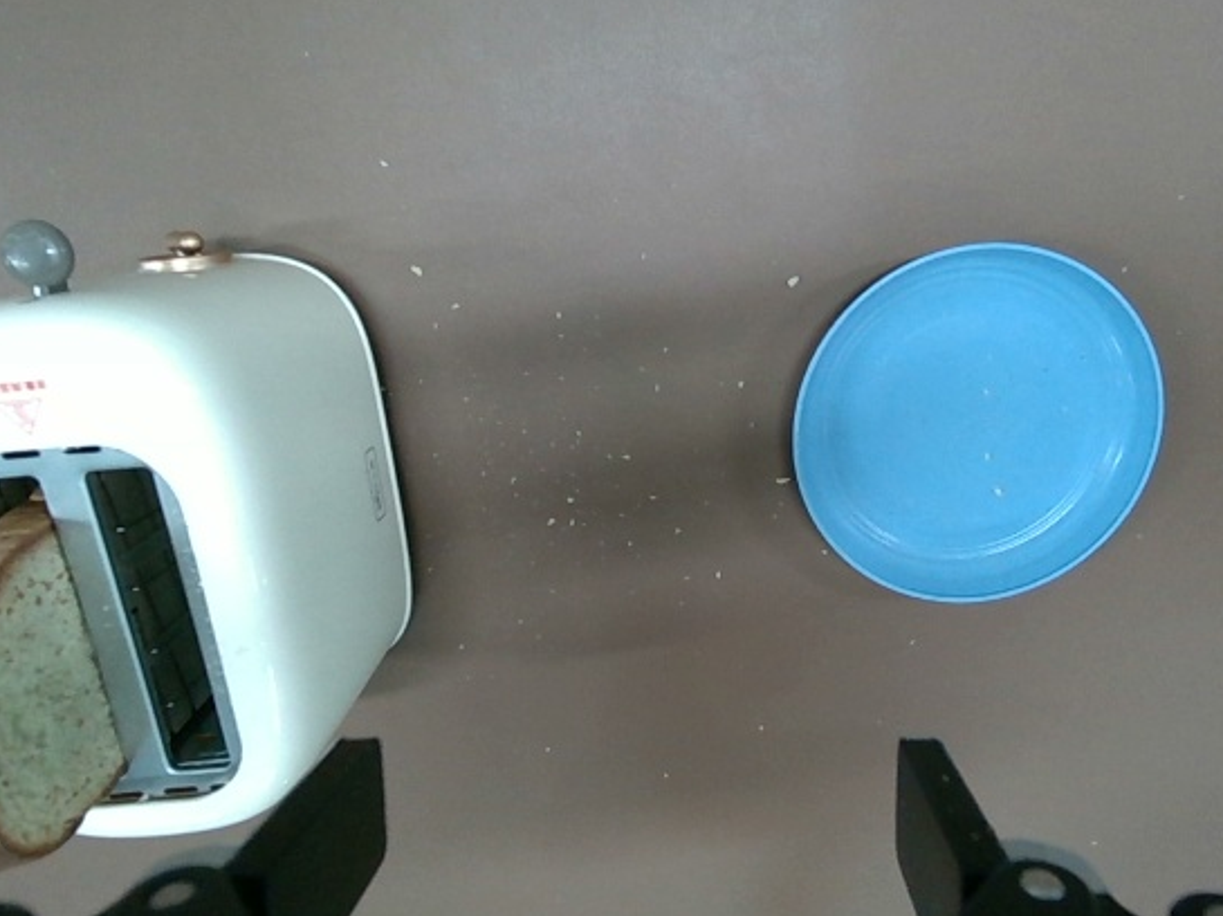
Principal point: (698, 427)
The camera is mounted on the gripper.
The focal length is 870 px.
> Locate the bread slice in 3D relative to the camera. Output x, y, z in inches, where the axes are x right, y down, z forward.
-9.1, 4.7, 12.1
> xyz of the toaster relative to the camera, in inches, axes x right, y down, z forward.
-7.3, -0.3, 12.3
